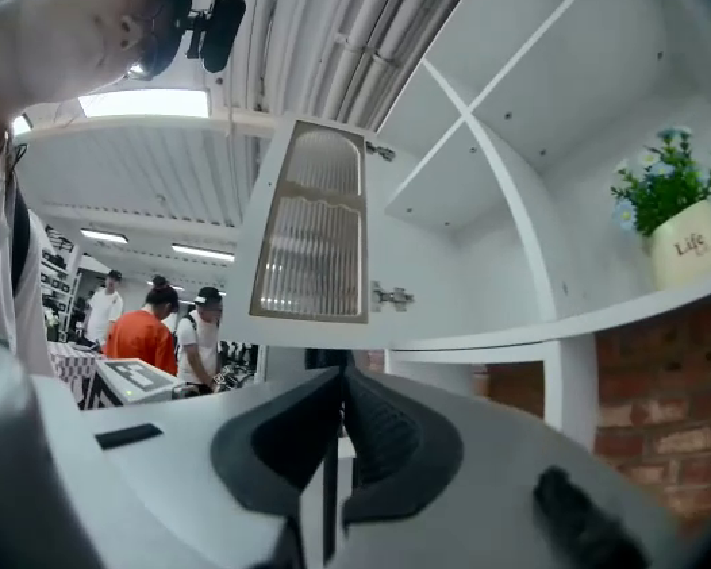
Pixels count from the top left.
Am I right that the point at 495,227 is closer to the camera than the point at 369,95, or not?
a: No
b: Yes
Answer: b
What distance separates the point at 202,135 from the camera?
a: 83.5 in
b: 51.8 in
Answer: b
How far does the point at 495,227 sit from the point at 435,384?
a: 15.0 in
b: 6.9 in
Answer: a
What's the distance to the point at 435,384 from the camera position?
a: 7.2 in
b: 33.4 in
c: 15.5 in
d: 3.3 in
Answer: c
How far into the scene is the point at 506,219, counting from the camera?
a: 15.8 in
b: 127.5 in
c: 31.7 in
d: 63.6 in
Answer: a
Give the depth of the point at 323,243 relative to the camera.
a: 15.8 in
b: 23.6 in
Answer: a
Compute the depth of the point at 369,280 in camera coordinates.
a: 16.1 in
b: 26.0 in
c: 9.9 in
Answer: a
